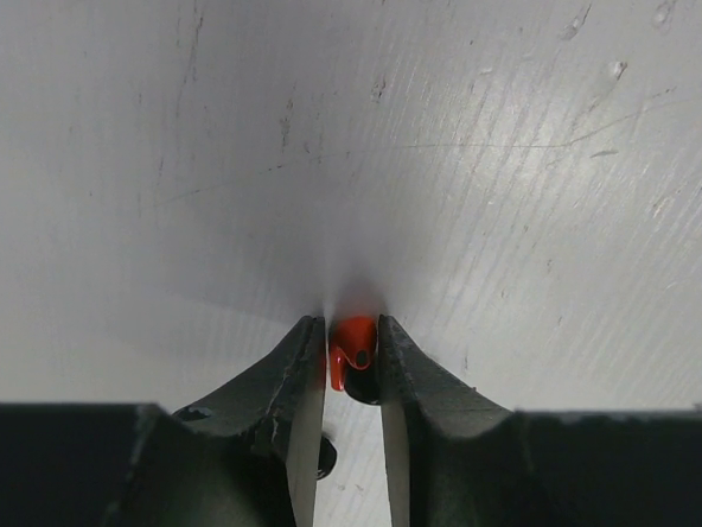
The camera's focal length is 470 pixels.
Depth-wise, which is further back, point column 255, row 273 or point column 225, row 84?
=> point column 255, row 273
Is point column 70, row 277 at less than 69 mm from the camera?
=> no
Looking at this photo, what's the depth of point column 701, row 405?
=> 165 mm
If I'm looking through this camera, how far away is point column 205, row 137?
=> 123 mm
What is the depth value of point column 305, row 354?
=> 106 mm
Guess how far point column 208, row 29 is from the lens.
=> 110 mm
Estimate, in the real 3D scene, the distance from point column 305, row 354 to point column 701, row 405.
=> 151 mm
